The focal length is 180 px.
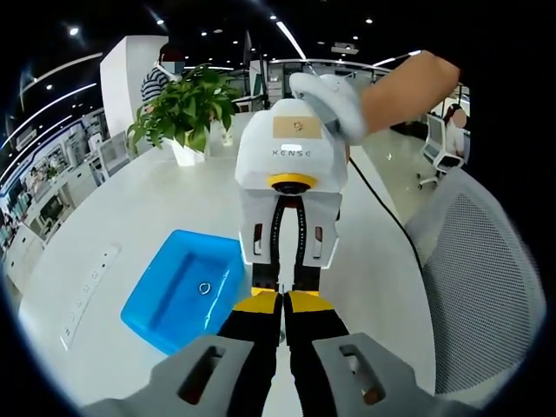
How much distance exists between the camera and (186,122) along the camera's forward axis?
17.47 inches

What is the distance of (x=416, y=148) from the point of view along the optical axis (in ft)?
10.30

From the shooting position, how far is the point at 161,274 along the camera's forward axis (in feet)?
0.69

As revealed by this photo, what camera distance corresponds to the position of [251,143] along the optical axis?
9.0cm

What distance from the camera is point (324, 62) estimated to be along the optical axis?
419.9 cm

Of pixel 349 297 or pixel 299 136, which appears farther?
pixel 349 297

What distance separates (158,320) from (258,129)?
0.869ft

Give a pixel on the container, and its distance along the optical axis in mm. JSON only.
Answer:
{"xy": [165, 300], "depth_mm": 202}

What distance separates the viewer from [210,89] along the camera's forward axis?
1.476 feet

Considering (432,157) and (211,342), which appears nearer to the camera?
(211,342)

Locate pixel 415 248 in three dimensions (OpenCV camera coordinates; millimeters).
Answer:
(242, 72, 259)

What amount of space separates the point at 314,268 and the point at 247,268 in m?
0.14

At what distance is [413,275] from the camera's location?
218 millimetres

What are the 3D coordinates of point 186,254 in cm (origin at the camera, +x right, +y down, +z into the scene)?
(-15.4, 7.5, 26.4)

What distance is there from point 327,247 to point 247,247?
0.222ft

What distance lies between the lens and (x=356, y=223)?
1.055ft

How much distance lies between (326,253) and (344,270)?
0.12 m

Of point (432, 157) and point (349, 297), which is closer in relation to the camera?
point (349, 297)
